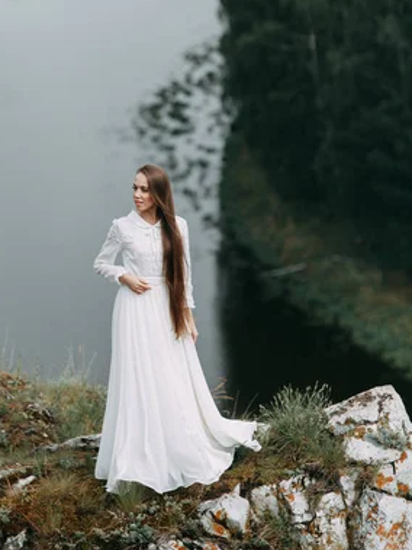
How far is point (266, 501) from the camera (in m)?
10.289
